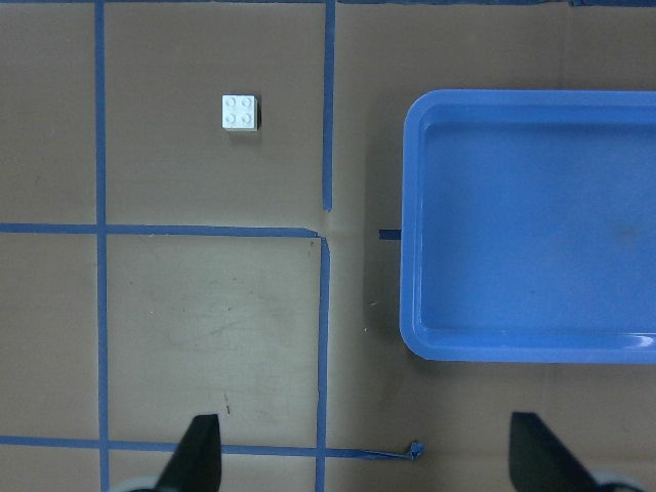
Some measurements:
Query: The gripper should point straight at the tray near (x=529, y=228). How far must it move in each in-plane direction?
[a] left 19.1 cm, then up 4.0 cm
[b] right 19.1 cm, then down 4.0 cm
[c] right 19.1 cm, then up 4.0 cm
[d] left 19.1 cm, then down 4.0 cm
Result: c
